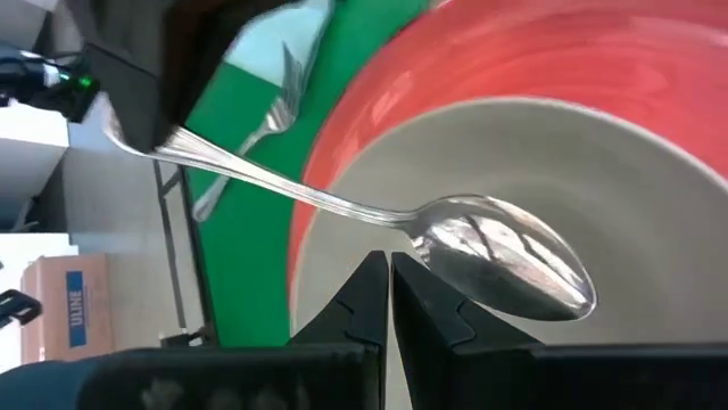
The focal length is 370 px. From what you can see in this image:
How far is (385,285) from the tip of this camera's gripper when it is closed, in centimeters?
2.8

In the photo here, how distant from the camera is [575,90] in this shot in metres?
0.156

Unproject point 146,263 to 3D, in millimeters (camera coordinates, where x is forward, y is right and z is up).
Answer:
(2137, -1256, -340)

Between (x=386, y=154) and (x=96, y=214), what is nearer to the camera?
(x=386, y=154)

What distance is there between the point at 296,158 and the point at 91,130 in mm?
3395

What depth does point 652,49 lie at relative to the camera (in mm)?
139

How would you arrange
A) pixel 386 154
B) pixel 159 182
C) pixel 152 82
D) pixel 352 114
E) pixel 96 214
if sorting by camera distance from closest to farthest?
1. pixel 152 82
2. pixel 386 154
3. pixel 352 114
4. pixel 159 182
5. pixel 96 214

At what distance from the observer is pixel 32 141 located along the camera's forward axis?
299.9 cm

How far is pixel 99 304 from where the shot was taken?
2276 millimetres

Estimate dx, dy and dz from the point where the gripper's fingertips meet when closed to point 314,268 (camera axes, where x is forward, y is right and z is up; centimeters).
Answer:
(6.1, -3.3, -1.0)

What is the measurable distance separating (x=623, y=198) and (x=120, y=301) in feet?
9.135

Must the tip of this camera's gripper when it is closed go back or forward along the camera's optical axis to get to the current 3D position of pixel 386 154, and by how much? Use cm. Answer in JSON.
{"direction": "forward", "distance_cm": 4.6}

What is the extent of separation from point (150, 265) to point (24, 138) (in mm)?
1959

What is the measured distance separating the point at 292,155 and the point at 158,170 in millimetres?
2185

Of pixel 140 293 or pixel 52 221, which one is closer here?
pixel 140 293

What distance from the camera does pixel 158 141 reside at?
0.439ft

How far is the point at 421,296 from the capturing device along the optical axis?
3.04 inches

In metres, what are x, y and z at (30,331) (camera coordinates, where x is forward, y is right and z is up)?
(2.098, -1.898, -0.724)

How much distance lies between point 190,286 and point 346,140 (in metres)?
1.860

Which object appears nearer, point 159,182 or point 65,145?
point 159,182

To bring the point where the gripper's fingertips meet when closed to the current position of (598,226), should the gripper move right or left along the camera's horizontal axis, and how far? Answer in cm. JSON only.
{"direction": "right", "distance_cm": 8.1}

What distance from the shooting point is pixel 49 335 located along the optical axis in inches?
80.09

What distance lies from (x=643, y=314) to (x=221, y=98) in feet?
1.112

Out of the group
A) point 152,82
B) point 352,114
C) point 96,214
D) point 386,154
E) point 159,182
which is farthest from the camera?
point 96,214

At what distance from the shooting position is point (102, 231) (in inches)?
101.71

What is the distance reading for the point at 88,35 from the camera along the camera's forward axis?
0.372 feet

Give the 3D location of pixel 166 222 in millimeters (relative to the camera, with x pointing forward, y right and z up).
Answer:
(2020, -1073, -97)
